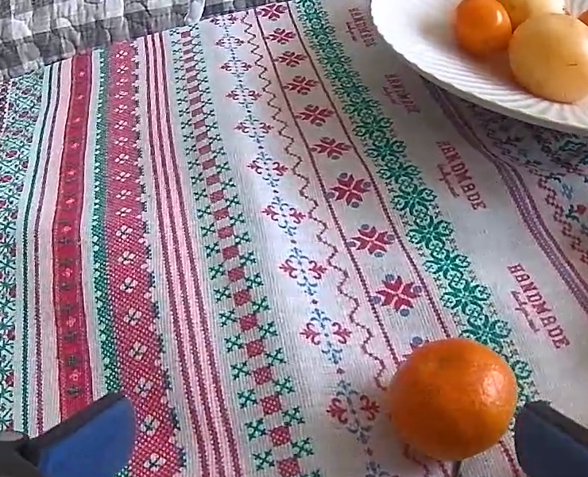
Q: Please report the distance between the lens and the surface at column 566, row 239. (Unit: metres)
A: 0.226 metres
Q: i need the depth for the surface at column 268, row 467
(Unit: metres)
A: 0.172 metres
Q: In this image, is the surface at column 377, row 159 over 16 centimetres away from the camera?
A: yes
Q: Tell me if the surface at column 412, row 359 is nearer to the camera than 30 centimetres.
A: yes
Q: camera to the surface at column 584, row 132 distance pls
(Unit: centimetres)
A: 20.9 centimetres
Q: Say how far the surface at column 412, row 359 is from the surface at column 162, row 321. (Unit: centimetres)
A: 9.4 centimetres
